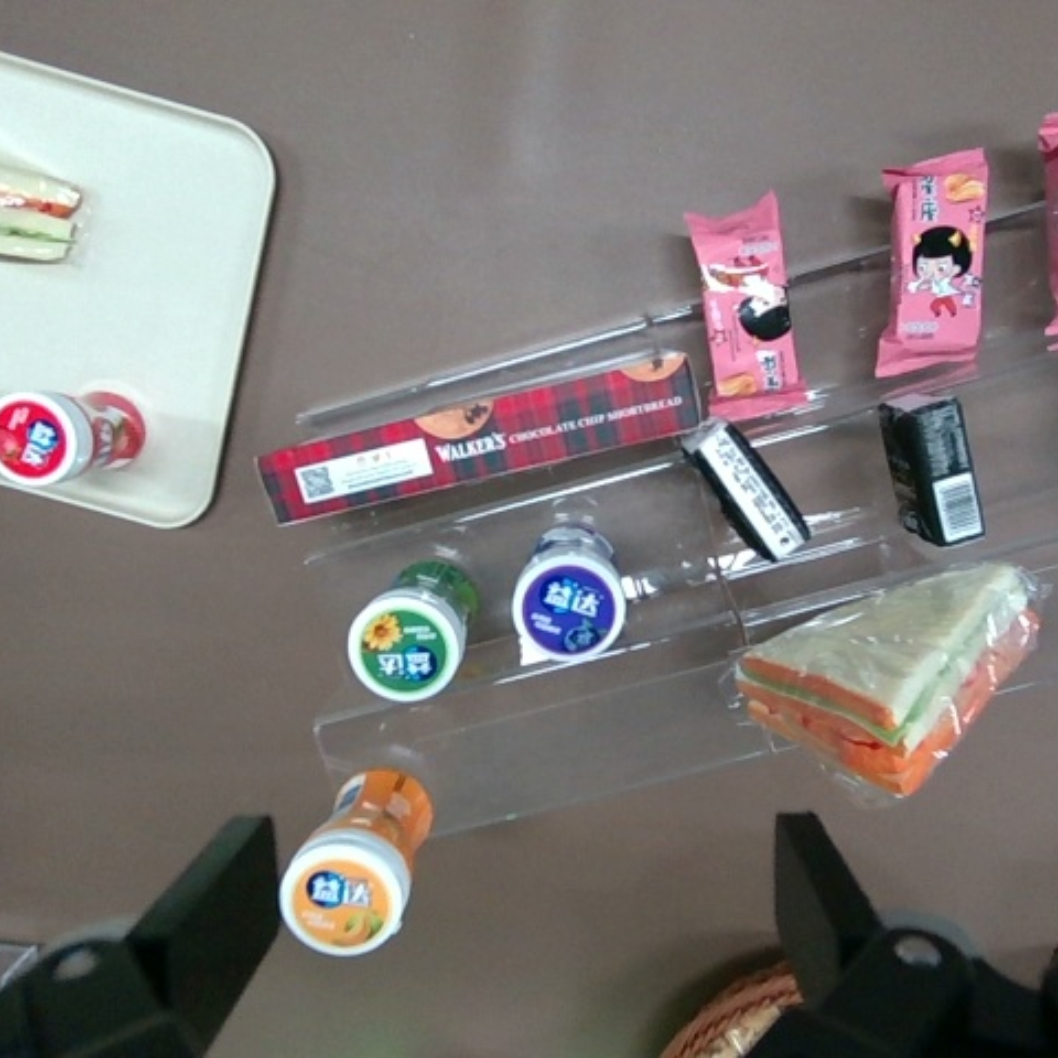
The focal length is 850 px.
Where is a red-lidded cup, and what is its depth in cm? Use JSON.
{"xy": [45, 439], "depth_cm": 48.1}
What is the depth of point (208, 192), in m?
0.533
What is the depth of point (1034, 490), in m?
0.566
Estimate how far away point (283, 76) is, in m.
0.523
